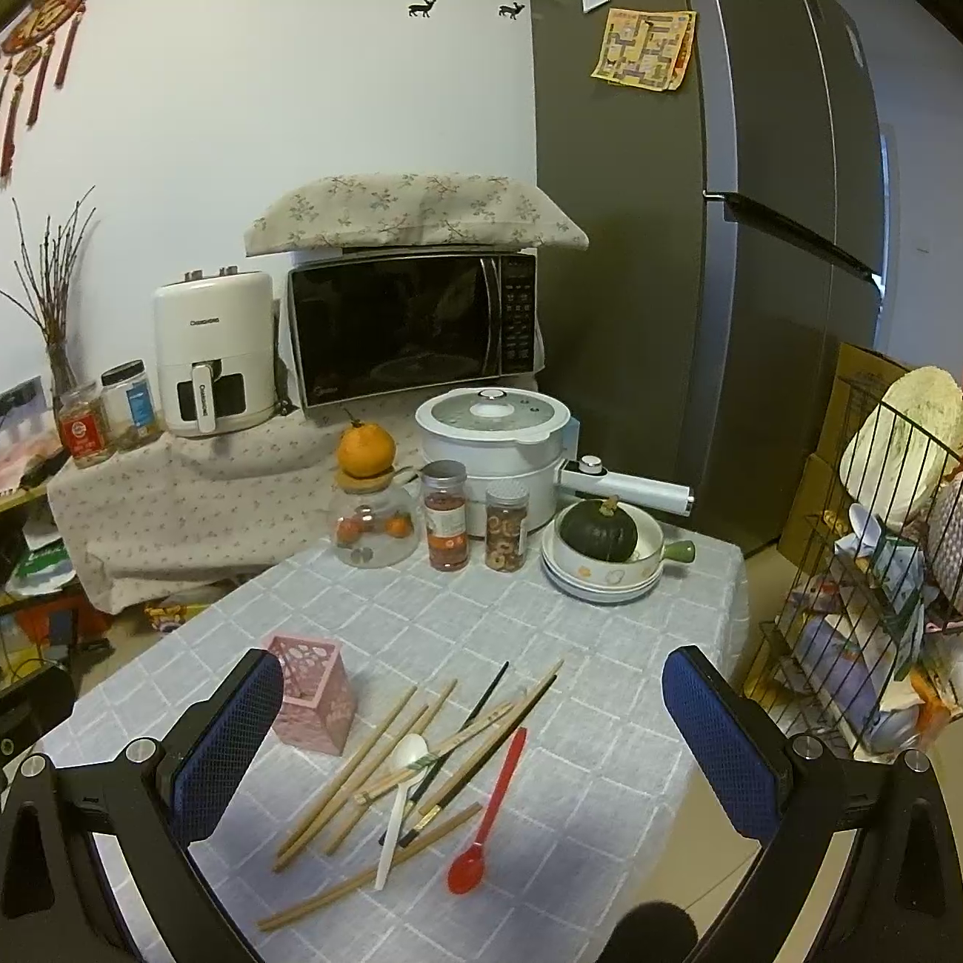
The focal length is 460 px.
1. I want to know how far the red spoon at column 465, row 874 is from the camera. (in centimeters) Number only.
29.0
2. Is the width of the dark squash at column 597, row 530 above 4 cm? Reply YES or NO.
YES
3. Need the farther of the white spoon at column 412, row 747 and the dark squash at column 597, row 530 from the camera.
dark squash
